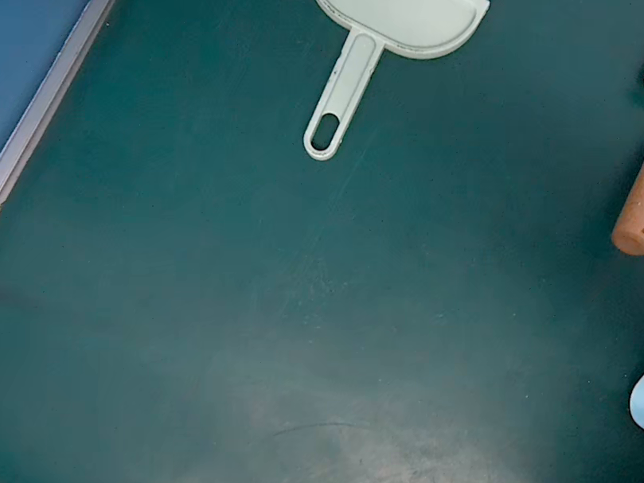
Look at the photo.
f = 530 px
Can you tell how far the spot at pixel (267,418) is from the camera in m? Around 0.334 m
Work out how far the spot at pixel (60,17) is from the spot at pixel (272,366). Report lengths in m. Around 0.231 m
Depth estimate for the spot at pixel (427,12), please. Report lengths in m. Around 0.323 m
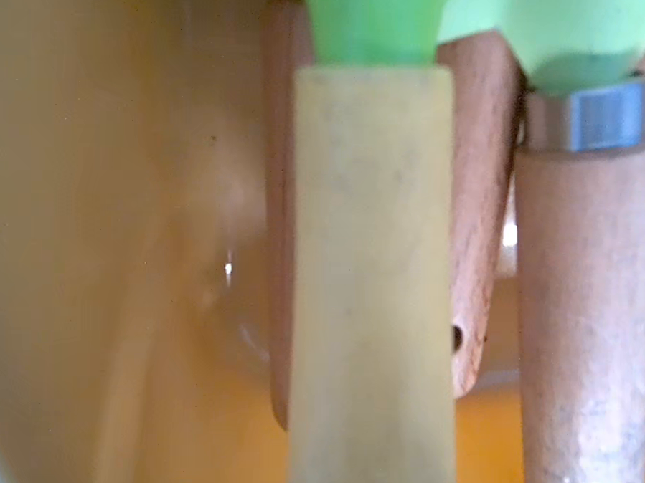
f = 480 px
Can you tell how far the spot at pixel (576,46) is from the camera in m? Around 0.066 m
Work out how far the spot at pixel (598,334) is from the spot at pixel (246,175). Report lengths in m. Around 0.075 m
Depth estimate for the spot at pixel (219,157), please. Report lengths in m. Around 0.105 m
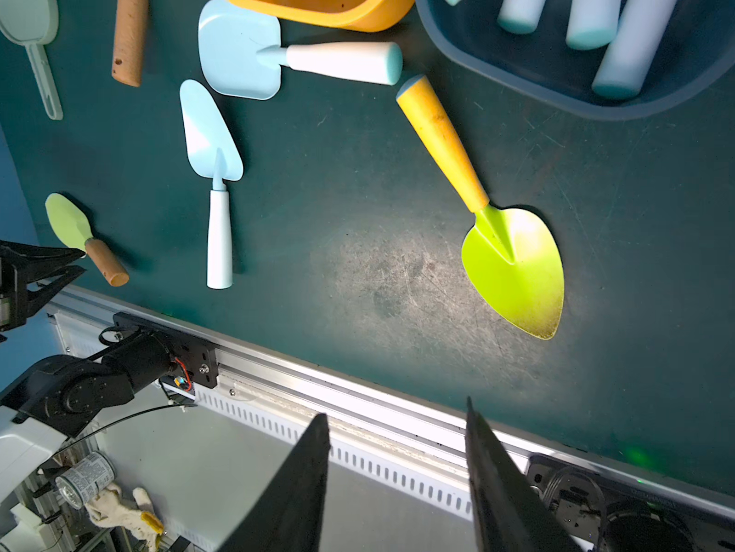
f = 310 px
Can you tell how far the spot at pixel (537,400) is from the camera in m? Around 0.282 m
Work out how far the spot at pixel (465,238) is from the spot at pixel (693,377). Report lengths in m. Around 0.200 m
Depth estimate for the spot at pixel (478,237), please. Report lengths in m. Around 0.253 m
